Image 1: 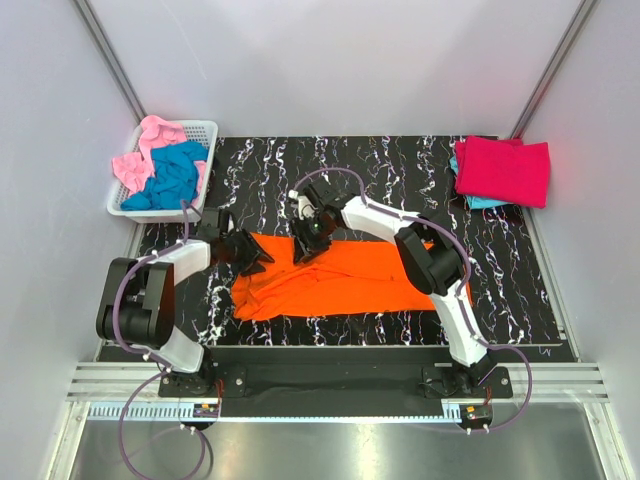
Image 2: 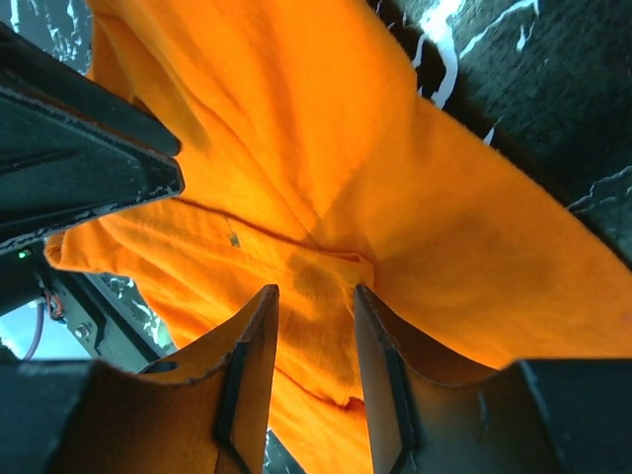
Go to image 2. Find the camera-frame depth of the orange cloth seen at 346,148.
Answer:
0.125 m
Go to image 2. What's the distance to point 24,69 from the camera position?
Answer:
0.138 m
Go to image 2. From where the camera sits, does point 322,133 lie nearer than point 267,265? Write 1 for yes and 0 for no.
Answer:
1
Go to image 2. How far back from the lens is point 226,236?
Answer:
0.173 m
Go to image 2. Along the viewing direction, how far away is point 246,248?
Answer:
0.167 m
